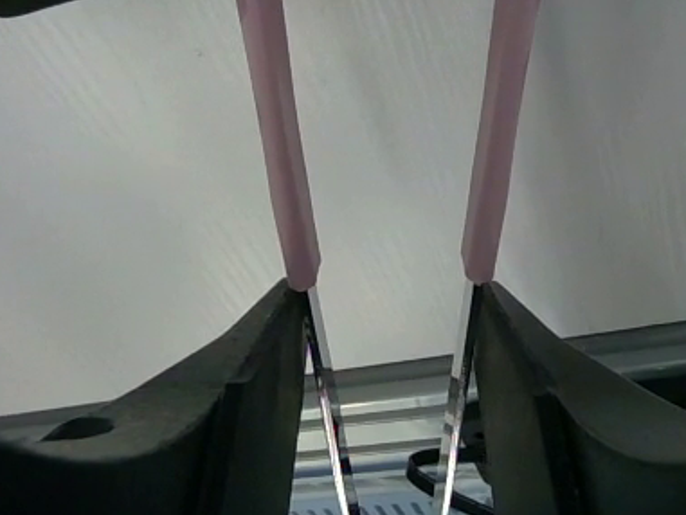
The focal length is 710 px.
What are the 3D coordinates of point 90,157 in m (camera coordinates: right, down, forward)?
(-0.093, -0.037, 0.268)

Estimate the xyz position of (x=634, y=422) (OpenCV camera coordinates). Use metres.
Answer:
(0.031, 0.018, 0.074)

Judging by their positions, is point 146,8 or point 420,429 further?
point 420,429

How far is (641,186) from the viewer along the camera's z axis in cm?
24.0

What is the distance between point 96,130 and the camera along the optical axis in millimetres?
258

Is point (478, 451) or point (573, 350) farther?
point (478, 451)

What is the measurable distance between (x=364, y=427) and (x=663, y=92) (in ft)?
0.77

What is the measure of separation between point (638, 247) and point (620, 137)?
0.175 feet

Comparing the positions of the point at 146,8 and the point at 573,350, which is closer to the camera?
the point at 573,350

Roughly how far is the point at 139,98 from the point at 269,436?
170 millimetres

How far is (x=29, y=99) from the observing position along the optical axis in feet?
0.83

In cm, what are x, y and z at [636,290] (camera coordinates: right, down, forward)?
(11.9, 1.4, 27.8)

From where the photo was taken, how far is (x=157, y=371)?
0.37 meters

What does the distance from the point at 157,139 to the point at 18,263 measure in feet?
0.35

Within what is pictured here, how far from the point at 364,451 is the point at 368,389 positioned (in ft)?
0.19

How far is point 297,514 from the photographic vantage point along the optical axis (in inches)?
17.94

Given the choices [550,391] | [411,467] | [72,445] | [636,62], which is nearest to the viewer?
[72,445]

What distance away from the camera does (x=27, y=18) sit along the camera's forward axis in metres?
0.23

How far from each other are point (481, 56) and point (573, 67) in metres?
0.03

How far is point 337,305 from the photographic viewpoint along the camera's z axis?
0.31 m

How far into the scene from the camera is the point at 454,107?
22.8cm

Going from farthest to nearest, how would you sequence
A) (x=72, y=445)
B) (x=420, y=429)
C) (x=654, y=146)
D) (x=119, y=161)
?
1. (x=420, y=429)
2. (x=119, y=161)
3. (x=654, y=146)
4. (x=72, y=445)

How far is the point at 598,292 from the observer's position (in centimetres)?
28.1
